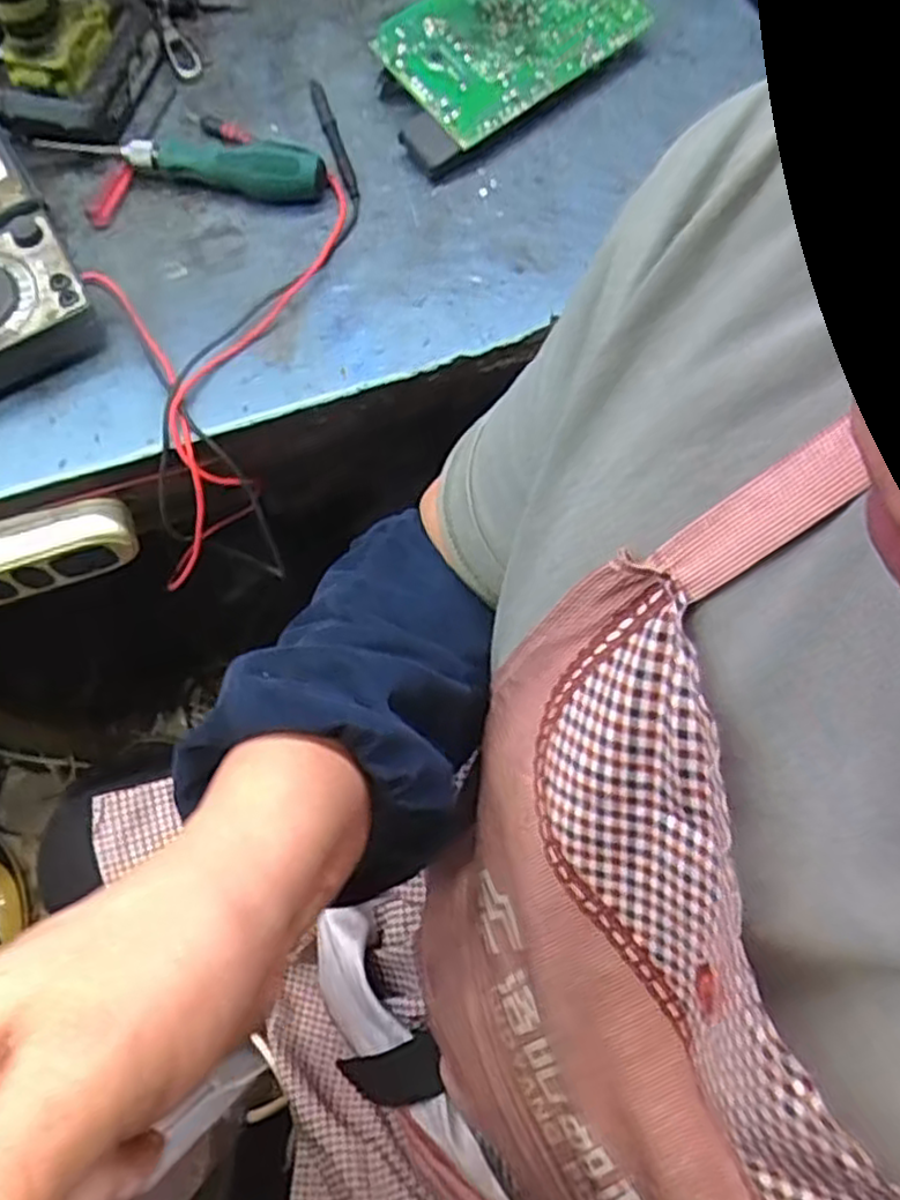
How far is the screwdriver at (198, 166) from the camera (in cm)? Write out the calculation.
Edge pixels: (38, 148), (315, 151)
Actual size parallel to the image plane ≈ 16.6 cm
Size in the image = √((315 - 38)² + (151 - 148)²) = 277 px
Focal length ≈ 820 px
Depth = focal length · actual size / size in the image = 820 · 16.6 / 277 = 49.1 cm
